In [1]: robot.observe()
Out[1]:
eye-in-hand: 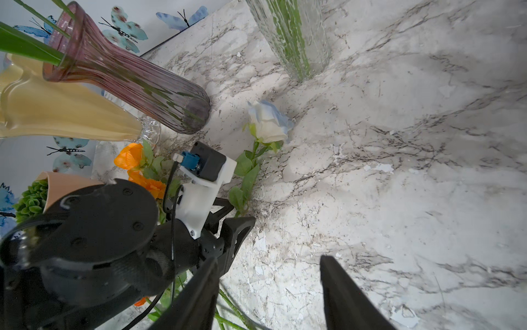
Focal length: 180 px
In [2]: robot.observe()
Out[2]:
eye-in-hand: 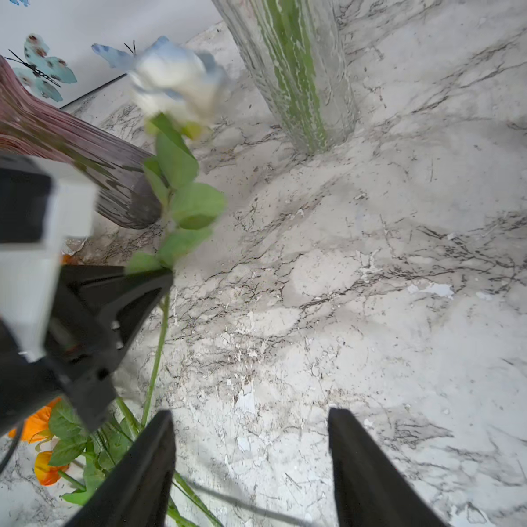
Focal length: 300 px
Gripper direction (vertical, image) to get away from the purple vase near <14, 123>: down.
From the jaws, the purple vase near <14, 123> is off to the left as seen in the photo.
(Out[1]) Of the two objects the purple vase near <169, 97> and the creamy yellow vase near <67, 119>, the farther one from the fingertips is the creamy yellow vase.
